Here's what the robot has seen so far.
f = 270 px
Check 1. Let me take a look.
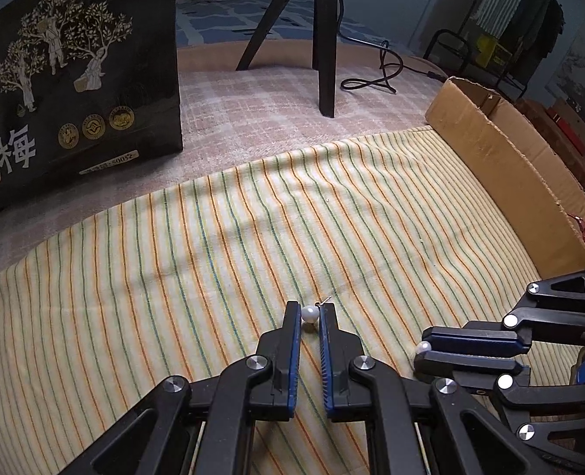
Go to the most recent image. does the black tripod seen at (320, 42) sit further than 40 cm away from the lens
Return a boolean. False
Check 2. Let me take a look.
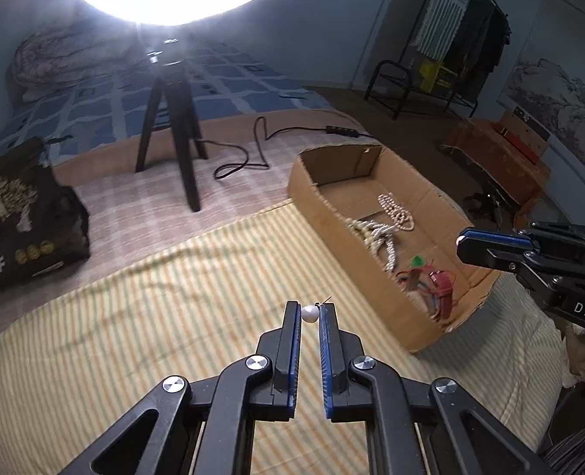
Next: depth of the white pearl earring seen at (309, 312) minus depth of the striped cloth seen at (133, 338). Around -7.4 cm.
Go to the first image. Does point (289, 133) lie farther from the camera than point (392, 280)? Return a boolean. True
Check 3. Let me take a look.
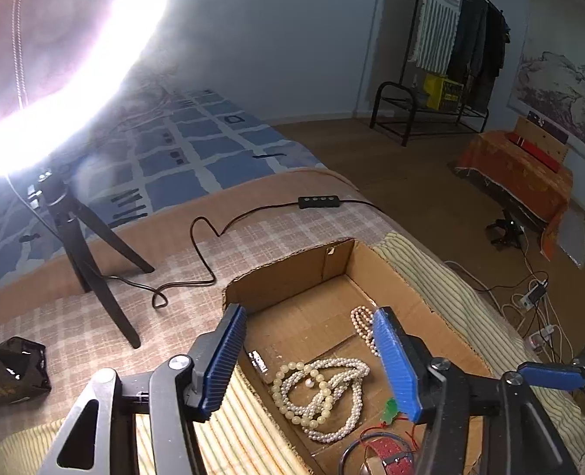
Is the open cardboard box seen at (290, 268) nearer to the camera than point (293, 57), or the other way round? The open cardboard box seen at (290, 268).
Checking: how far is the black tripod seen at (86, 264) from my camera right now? Around 20.5 cm.
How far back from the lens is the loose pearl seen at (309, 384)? Around 22.7 cm.
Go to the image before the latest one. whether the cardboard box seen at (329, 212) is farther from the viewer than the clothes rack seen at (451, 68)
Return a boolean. False
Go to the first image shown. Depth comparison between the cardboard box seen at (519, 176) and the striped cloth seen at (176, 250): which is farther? The cardboard box.
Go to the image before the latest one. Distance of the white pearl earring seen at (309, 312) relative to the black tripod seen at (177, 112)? Around 25.8 cm.
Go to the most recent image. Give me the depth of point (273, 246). Around 37.0 cm.
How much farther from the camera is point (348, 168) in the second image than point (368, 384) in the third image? 15.7 cm.
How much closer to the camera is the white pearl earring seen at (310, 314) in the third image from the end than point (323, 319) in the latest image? 15.9 cm.
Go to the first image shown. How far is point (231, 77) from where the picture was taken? Around 24.7 cm.
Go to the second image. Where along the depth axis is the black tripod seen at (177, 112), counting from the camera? Around 25.4 cm.
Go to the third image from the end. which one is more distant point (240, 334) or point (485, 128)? Point (485, 128).
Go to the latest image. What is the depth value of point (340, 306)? Around 29.6 cm.
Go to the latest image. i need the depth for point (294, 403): Around 21.5 cm.
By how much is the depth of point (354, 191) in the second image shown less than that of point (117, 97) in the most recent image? 29.1 cm.
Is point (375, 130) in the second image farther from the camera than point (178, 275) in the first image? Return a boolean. True
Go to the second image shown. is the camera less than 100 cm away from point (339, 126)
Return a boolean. True
